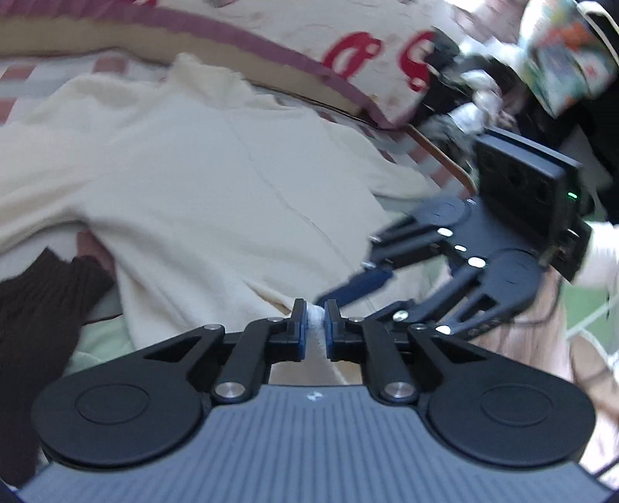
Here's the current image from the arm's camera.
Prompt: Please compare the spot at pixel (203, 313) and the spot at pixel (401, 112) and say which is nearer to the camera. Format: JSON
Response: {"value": "spot at pixel (203, 313)"}

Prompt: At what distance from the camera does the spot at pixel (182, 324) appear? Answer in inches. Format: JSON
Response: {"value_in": 8.0}

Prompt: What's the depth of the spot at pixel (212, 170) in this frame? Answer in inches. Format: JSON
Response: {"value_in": 14.1}

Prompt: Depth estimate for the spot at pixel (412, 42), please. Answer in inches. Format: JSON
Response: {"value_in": 30.5}

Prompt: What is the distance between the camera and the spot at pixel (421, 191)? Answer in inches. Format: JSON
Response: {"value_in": 32.4}

